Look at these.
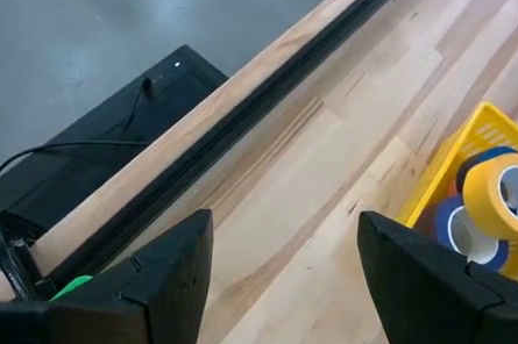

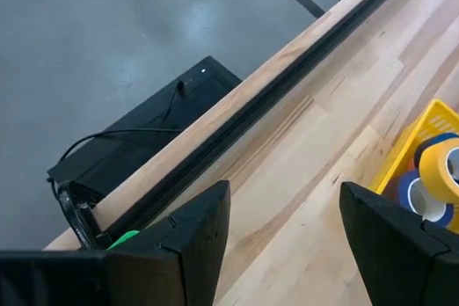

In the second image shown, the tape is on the right.
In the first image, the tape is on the right.
